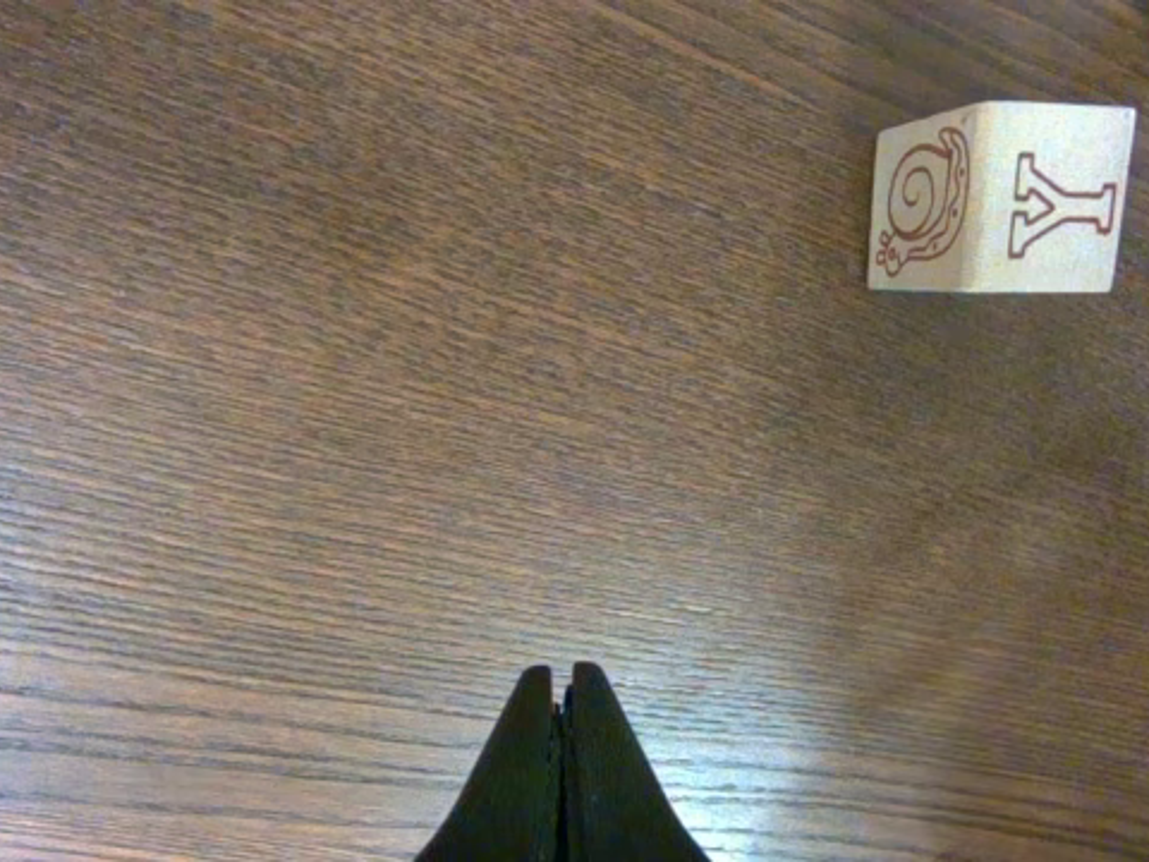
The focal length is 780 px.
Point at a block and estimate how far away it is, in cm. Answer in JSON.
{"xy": [1001, 175], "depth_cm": 12.5}
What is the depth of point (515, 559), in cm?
15.4
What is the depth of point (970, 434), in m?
0.169
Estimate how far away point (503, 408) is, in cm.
14.8
